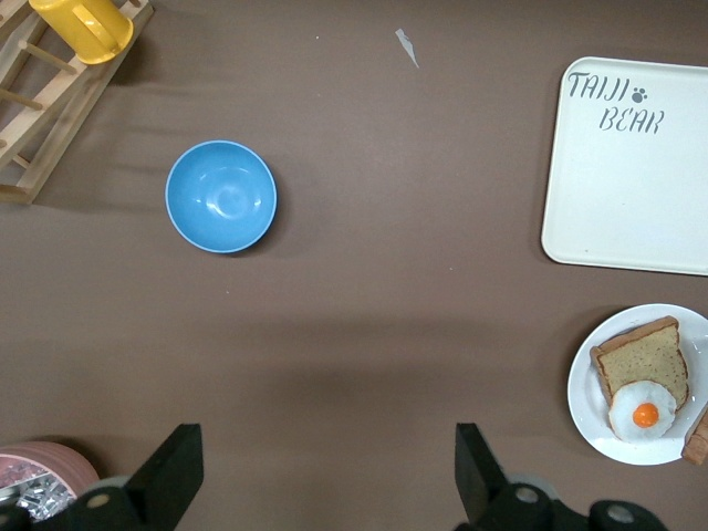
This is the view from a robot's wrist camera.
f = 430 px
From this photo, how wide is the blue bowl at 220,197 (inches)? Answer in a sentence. Width-wise, the blue bowl at 220,197 comes in at 5.4 inches.
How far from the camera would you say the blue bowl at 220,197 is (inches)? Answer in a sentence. The depth of the blue bowl at 220,197 is 22.2 inches.
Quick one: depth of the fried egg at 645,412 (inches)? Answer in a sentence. Seen from the camera, the fried egg at 645,412 lies at a depth of 21.9 inches.
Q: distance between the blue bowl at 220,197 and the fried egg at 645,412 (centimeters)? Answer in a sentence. The Euclidean distance from the blue bowl at 220,197 to the fried egg at 645,412 measures 62.5 centimeters.
